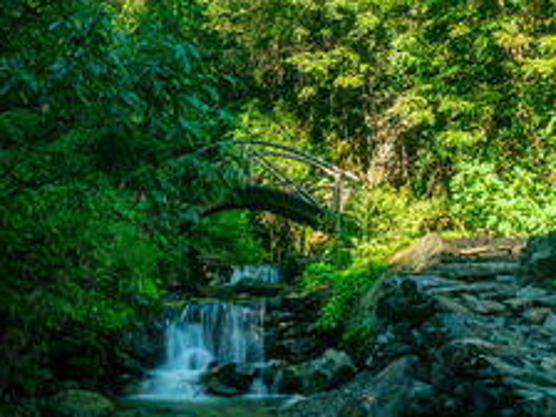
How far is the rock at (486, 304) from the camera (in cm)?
615.2
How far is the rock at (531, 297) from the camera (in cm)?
628.5
